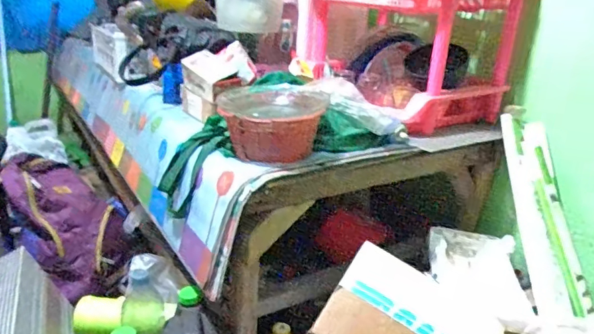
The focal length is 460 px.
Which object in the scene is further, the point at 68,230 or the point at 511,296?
the point at 68,230

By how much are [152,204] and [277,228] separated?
0.348 m

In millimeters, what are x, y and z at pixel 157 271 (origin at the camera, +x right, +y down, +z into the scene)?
(-340, 257, 1127)

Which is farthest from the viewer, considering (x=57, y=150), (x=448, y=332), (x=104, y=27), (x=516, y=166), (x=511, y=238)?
(x=57, y=150)

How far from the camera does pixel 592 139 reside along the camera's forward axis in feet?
3.337

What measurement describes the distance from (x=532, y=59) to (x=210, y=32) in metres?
0.766

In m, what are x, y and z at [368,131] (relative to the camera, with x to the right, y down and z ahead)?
(0.143, -0.072, 0.925)

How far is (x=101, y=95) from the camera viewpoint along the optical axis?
4.937ft

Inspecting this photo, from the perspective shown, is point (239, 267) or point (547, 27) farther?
point (547, 27)

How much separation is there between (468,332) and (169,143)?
27.65 inches

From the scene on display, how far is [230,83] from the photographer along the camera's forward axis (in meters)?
1.021

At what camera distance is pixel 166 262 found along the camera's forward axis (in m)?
1.132

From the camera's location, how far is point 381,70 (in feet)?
3.876

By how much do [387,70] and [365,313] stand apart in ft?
2.124

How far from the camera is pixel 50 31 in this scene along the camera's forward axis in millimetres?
2024

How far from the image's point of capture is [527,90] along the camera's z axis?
1.084 meters

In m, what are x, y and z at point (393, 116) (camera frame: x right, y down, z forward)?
(0.195, -0.102, 0.933)

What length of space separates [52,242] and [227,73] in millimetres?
587

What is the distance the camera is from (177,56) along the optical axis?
112.5cm

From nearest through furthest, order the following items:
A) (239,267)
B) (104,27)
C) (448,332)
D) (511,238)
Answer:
(448,332) → (239,267) → (511,238) → (104,27)

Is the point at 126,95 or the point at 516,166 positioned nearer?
the point at 516,166

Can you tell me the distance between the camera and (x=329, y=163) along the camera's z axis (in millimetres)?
857

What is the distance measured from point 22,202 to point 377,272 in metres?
0.819
